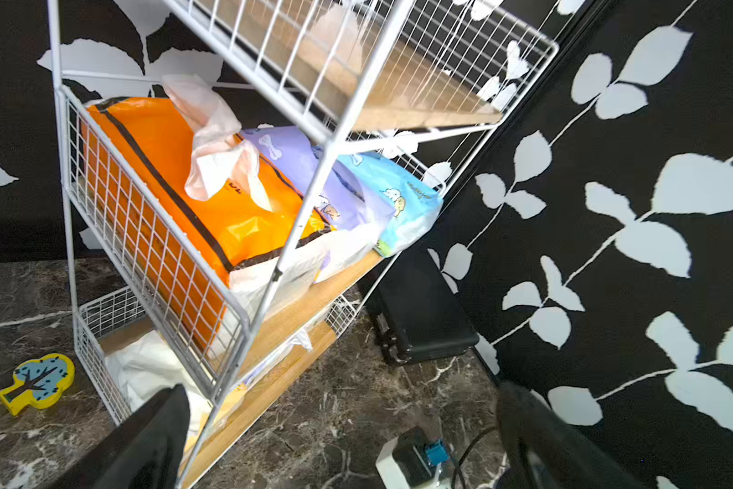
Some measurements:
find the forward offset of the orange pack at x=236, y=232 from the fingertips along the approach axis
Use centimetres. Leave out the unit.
8.3

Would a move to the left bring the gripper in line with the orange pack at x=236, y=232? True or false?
True.

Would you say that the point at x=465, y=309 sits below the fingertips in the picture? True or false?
False.

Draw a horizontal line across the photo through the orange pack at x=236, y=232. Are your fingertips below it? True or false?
True.

